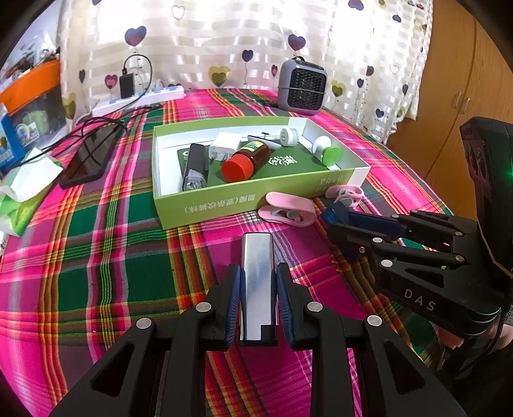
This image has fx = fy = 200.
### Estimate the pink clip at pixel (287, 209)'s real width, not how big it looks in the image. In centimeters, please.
2.6 cm.

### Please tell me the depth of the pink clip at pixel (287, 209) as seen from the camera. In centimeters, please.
17.2 cm.

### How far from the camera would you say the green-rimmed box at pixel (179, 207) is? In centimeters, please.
13.9 cm.

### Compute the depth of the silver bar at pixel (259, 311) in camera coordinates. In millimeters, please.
101 mm.

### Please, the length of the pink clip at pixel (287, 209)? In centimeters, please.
4.6 cm.

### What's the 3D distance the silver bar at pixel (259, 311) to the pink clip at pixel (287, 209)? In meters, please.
0.096 m.

